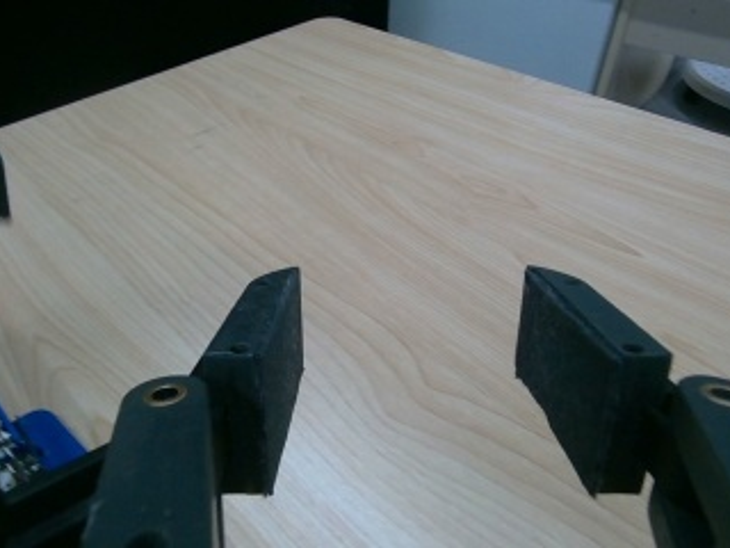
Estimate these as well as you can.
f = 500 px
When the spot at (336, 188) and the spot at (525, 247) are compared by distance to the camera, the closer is the spot at (525, 247).
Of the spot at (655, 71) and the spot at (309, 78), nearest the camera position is the spot at (309, 78).
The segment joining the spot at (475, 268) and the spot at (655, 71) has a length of 152cm.
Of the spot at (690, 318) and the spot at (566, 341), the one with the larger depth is the spot at (690, 318).
